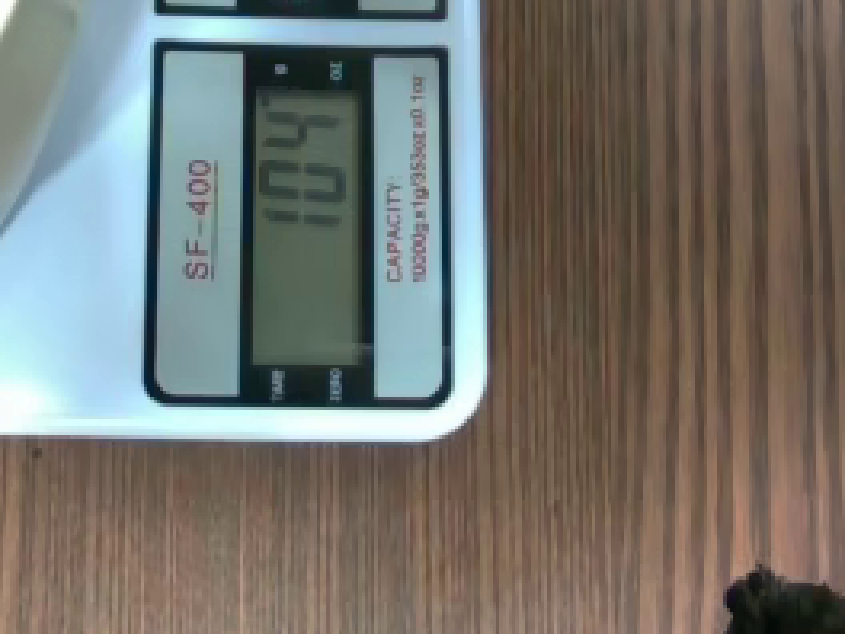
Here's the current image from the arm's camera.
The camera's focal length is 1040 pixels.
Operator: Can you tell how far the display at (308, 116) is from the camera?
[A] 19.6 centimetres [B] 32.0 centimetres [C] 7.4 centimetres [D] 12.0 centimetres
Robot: [A]
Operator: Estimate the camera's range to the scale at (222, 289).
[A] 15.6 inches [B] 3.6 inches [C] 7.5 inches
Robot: [C]
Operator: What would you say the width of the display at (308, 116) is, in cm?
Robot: 2.0 centimetres
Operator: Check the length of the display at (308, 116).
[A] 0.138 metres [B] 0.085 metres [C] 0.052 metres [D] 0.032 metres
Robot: [C]
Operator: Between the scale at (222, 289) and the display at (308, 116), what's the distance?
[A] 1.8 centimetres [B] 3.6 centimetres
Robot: [B]
